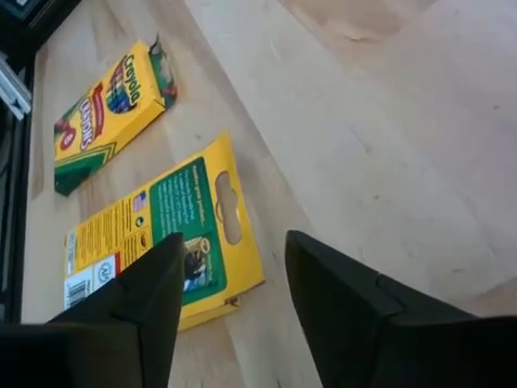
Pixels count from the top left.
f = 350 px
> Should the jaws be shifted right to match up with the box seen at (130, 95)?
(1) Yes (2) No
2
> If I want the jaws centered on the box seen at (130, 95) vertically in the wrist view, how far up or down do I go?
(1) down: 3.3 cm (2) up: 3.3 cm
2
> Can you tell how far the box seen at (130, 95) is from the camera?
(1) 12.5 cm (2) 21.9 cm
2
